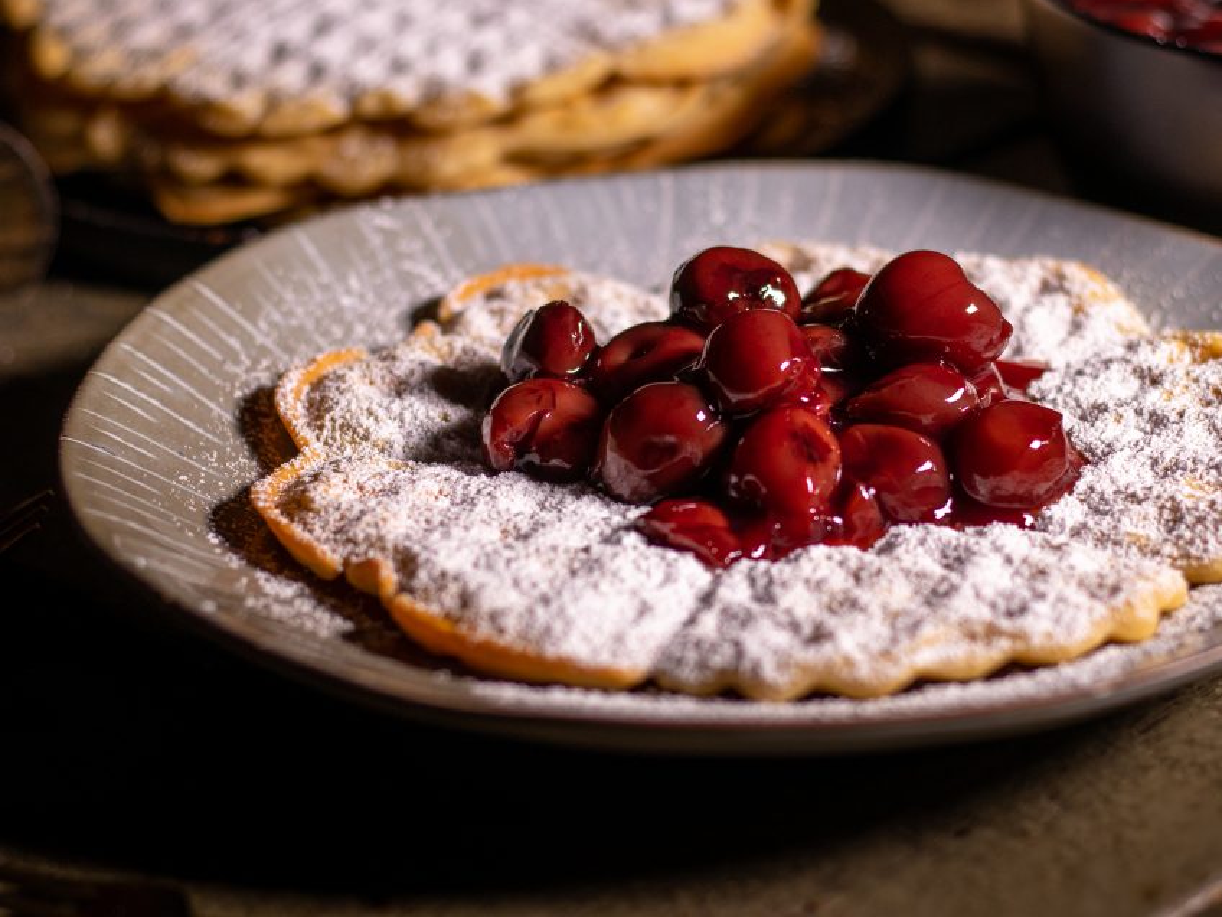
Question: how far is it the pile of cherry near (788, 407) to the cherry near (930, 315)
(in centimetres) Number only.
Answer: 3.2

Question: How far from the camera would you say the waffle near (747, 613) is, in centimetres? Number only.
Answer: 34.5

Question: the depth at the pile of cherry near (788, 407), in centimetres? Number only.
Answer: 36.8

Question: Which has the lower depth value, point (360, 511) or point (1191, 296)?
Answer: point (360, 511)

